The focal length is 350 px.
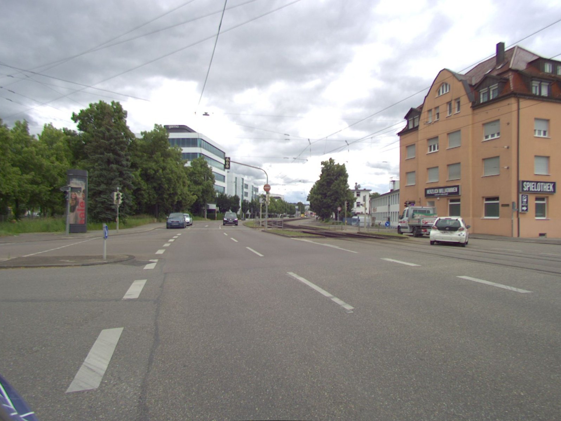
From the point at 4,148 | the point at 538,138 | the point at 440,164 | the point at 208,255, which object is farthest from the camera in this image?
the point at 4,148

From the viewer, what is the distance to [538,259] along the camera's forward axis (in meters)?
10.6

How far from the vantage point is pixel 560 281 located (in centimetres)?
650

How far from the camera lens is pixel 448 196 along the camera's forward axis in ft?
118

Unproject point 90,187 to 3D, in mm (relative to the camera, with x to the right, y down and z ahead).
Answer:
(-17870, -2058, 32625)

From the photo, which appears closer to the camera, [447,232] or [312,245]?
[312,245]

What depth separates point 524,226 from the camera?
97.8 ft

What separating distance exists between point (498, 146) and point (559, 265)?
2556 centimetres

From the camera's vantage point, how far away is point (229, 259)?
989cm

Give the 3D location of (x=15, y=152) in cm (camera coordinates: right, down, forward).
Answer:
(-3560, -756, 4645)

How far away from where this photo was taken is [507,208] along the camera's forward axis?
29769 mm

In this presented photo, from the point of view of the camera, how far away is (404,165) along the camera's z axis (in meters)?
42.9

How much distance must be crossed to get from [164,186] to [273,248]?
125 feet

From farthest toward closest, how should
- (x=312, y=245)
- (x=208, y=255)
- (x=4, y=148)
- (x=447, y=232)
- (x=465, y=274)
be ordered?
(x=4, y=148) → (x=447, y=232) → (x=312, y=245) → (x=208, y=255) → (x=465, y=274)

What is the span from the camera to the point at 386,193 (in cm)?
7519

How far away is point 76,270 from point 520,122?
3423 cm

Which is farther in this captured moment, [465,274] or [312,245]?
[312,245]

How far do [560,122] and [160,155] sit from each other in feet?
152

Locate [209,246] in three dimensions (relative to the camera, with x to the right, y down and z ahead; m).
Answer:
(-2.84, 1.39, 14.02)

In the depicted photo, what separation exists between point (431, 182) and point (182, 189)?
4375cm

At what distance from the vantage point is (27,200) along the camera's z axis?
45.9 m

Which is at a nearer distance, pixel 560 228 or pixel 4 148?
pixel 560 228

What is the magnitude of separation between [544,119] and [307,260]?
107 feet
